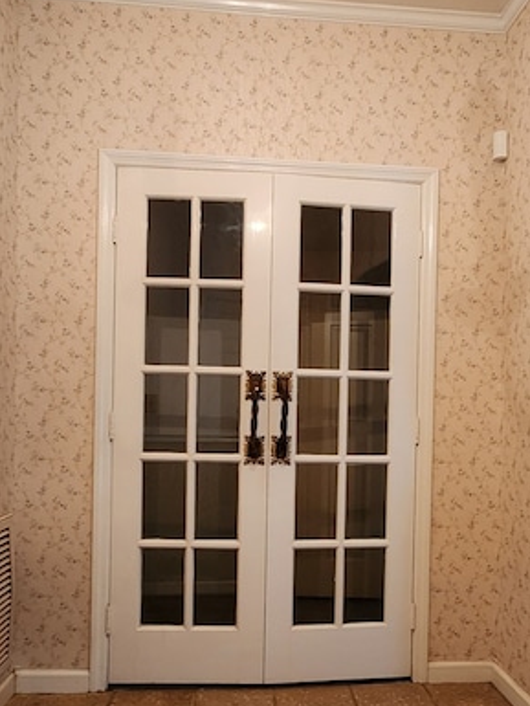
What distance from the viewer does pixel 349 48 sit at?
9.10 ft

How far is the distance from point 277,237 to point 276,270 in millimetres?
140

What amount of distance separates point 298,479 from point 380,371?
60 cm

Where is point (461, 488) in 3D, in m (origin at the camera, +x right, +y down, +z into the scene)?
(0.88, 0.61, 2.58)

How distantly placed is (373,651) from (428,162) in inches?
84.8

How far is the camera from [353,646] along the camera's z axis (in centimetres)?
251

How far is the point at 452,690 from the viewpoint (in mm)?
2410

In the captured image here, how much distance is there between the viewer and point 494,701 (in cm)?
230

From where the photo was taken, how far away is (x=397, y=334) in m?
2.67

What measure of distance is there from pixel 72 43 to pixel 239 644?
2.61 meters

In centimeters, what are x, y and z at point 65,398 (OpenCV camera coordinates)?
(-81, 21, 259)

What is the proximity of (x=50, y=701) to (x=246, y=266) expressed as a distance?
1.95 meters

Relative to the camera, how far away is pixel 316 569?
257 cm

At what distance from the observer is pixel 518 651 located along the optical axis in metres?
2.29

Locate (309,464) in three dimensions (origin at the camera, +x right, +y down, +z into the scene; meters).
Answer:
(0.20, 0.50, 2.60)

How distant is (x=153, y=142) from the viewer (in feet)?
8.87

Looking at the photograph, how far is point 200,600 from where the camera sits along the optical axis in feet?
8.33

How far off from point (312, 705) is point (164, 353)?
157cm
